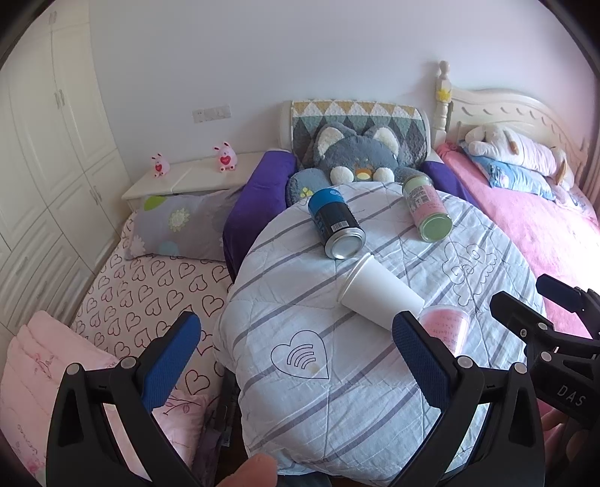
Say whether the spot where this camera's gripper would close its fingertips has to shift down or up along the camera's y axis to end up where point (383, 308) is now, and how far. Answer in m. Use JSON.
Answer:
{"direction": "down", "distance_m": 0.034}

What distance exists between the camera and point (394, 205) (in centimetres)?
44.6

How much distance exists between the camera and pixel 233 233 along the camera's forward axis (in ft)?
2.269

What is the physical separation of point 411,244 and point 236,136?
127.4 cm

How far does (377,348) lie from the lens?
0.815 ft

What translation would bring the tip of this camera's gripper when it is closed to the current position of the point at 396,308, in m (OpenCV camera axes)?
(0.115, 0.034, 0.106)

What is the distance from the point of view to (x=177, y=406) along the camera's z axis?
0.460m

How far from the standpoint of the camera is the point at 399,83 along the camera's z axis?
912 millimetres

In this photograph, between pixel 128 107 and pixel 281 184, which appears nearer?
pixel 281 184

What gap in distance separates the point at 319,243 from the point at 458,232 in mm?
285

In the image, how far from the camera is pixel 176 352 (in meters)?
0.082

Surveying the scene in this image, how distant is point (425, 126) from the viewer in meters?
0.913

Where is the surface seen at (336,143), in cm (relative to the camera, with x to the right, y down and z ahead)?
(18.1, -45.3, 93.0)

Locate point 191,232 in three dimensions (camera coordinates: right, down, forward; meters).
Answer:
(-0.469, -0.065, 0.971)

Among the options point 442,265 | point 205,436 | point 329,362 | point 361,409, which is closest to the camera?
point 361,409

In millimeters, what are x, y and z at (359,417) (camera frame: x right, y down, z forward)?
(69, 182, 191)

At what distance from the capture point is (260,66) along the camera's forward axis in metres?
0.966

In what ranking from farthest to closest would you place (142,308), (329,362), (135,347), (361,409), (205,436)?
1. (142,308)
2. (135,347)
3. (205,436)
4. (329,362)
5. (361,409)

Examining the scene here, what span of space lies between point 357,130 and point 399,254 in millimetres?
840

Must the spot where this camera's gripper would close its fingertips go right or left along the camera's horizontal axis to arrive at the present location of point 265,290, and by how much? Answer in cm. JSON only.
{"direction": "left", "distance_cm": 4.2}

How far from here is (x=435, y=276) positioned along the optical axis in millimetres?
312

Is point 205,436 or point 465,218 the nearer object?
point 465,218

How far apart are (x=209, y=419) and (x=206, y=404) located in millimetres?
50

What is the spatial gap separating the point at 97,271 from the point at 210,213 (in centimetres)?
119.9

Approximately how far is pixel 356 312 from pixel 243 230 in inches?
19.77

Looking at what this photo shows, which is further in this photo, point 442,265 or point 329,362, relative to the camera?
point 442,265

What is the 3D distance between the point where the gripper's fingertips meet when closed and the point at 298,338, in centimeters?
15.8
